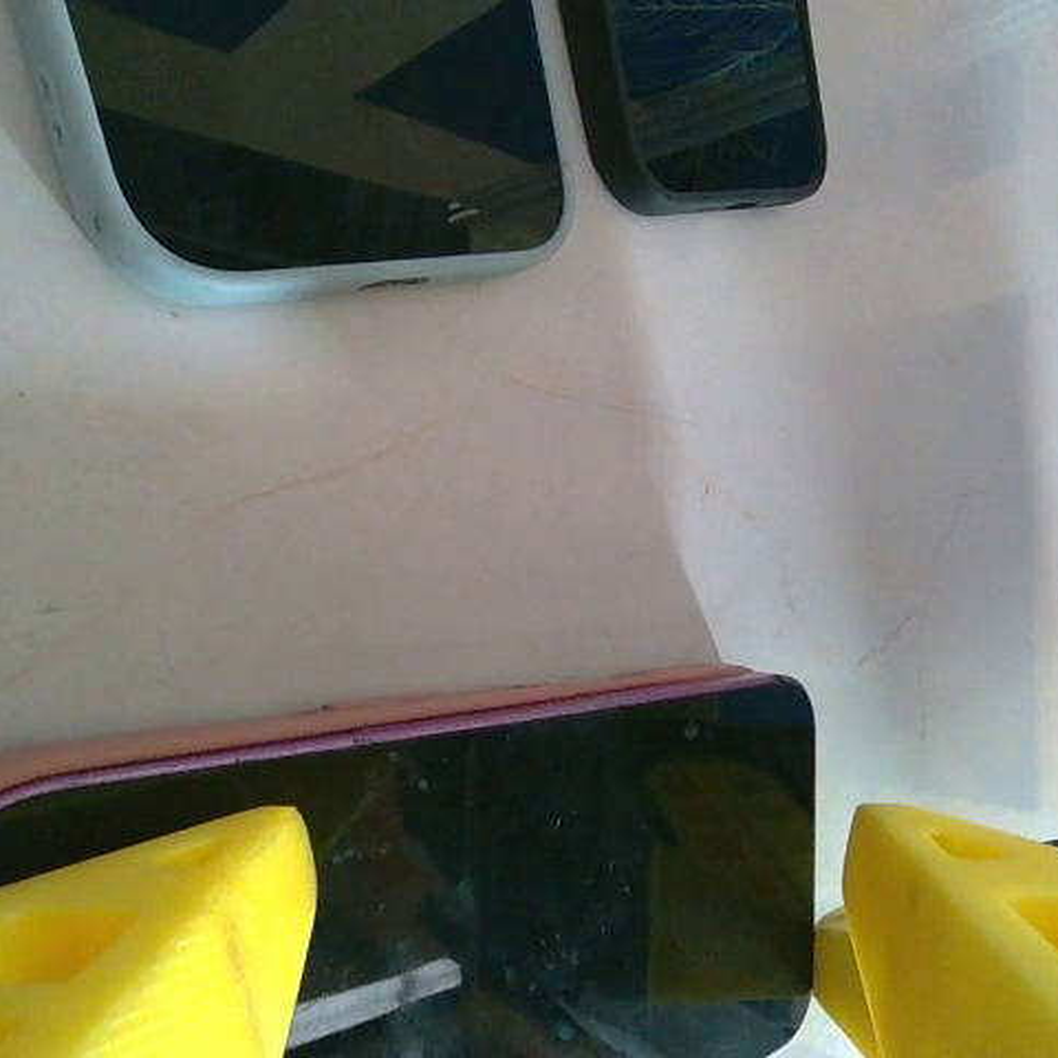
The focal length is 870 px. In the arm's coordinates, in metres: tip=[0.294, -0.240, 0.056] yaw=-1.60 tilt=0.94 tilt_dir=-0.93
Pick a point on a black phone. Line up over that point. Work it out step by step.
Black phone: at (708, 89)
Spot straight below the gripper: (423, 808)
Offset right in the image ≈ 0.067 m
Offset up in the image ≈ 0.126 m
Image right, in the arm's axes = (cos(yaw), sin(yaw)) = (cos(-1.60), sin(-1.60)) = (-0.029, -1.000)
Image up, in the arm's axes = (-sin(yaw), cos(yaw)) = (1.000, -0.029)
Move = offset right × image right + offset up × image up = 0.067 × (-0.029, -1.000) + 0.126 × (1.000, -0.029) = (0.124, -0.071) m
Target = tip + move = (0.294, -0.240) + (0.124, -0.071) = (0.418, -0.311) m
Distance to move = √(0.124² + (-0.071)²) = 0.143 m
Lined up to begin with (within 0.02 m)? 0.143 ≥ 0.02, so no
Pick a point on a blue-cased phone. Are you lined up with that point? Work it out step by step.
Blue-cased phone: at (298, 135)
Spot straight below the gripper: (423, 808)
Offset right in the image ≈ -0.018 m
Offset up in the image ≈ 0.084 m
Image right, in the arm's axes = (cos(yaw), sin(yaw)) = (cos(-1.60), sin(-1.60)) = (-0.029, -1.000)
Image up, in the arm's axes = (-sin(yaw), cos(yaw)) = (1.000, -0.029)
Move = offset right × image right + offset up × image up = -0.018 × (-0.029, -1.000) + 0.084 × (1.000, -0.029) = (0.085, 0.016) m
Target = tip + move = (0.294, -0.240) + (0.085, 0.016) = (0.379, -0.224) m
Distance to move = √(0.085² + 0.016²) = 0.086 m
Lined up (within 0.02 m)? 0.086 ≥ 0.02, so no
